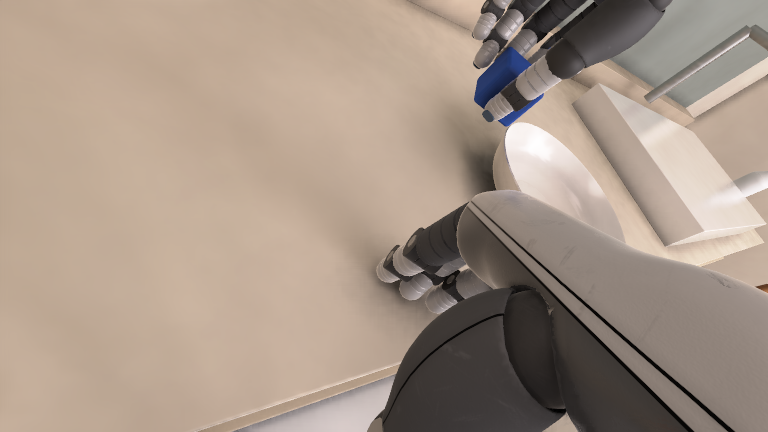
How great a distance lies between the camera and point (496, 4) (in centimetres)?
35.8

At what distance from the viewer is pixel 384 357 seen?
258 mm

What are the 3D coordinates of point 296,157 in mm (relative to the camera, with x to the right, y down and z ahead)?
(-75, -50, 307)

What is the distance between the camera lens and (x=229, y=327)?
21.3 centimetres

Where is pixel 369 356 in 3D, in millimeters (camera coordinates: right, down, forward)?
(-10, 100, 252)

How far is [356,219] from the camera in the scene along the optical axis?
0.309m

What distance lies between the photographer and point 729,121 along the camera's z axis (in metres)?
1.703

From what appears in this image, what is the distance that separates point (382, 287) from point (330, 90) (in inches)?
8.61

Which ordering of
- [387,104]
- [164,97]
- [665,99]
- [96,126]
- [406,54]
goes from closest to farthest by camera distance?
[96,126] → [164,97] → [387,104] → [406,54] → [665,99]

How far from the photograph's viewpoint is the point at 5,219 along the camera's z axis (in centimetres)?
18.1

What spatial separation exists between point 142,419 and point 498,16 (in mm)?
429

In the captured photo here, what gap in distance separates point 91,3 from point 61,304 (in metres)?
0.236

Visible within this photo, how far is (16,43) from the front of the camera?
22.7 cm

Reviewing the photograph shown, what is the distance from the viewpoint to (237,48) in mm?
334

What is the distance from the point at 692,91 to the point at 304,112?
1.758 meters

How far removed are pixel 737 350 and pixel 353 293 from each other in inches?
9.01

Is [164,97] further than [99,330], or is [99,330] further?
[164,97]

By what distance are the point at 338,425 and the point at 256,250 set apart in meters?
0.207

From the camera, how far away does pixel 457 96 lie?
0.539 meters

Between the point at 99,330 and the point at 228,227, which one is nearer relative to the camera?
the point at 99,330

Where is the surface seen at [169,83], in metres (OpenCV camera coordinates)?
(-0.165, -0.102, 0.274)

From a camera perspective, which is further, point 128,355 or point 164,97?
point 164,97

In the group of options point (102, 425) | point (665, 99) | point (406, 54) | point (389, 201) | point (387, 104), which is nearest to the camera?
point (102, 425)
